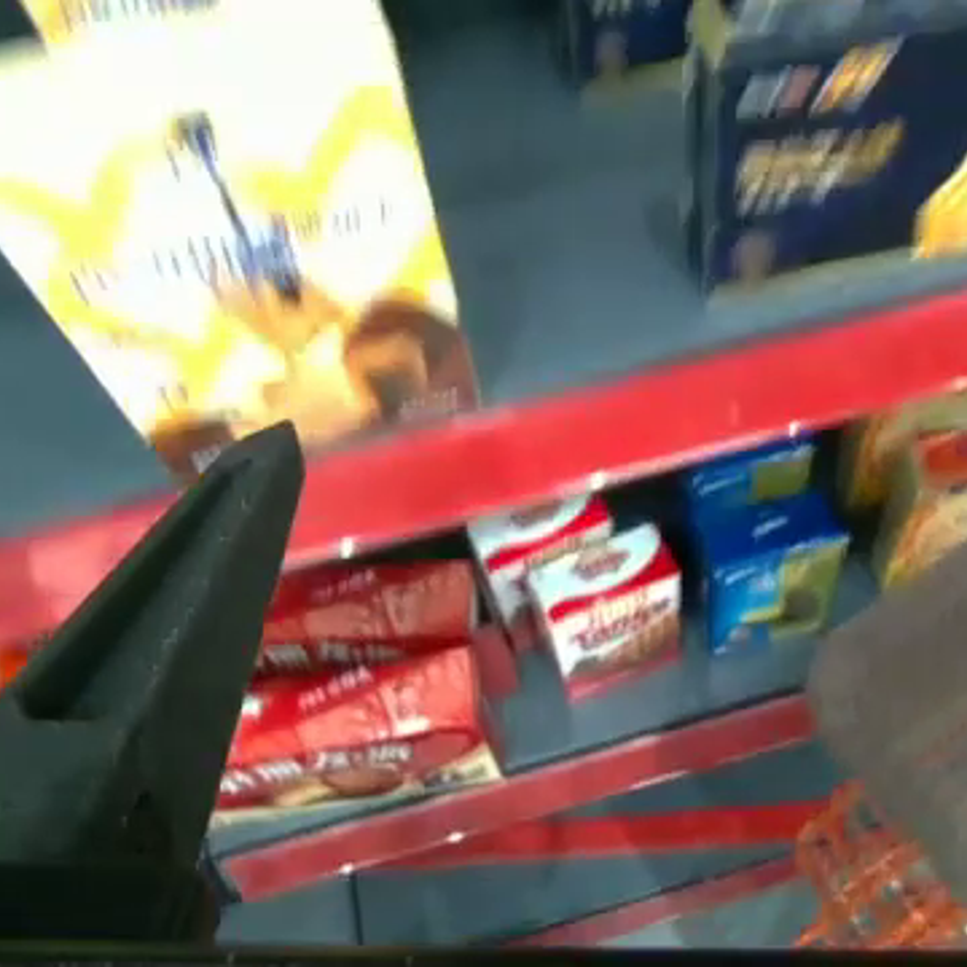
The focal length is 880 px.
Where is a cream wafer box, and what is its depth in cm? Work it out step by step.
Pixel: (210, 229)
Endpoints: (11, 264), (422, 161)
Size in the image = sqrt((422 - 11)^2 + (264 - 161)^2) = 424 px
Actual size: about 11.3 cm
Depth = focal length * actual size / size in the image = 880 * 11.3 / 424 = 23.5 cm
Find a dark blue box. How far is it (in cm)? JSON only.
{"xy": [938, 135], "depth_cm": 31.5}
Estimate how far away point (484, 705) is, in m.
0.622
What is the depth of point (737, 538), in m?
0.625
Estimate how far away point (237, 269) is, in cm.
25.2
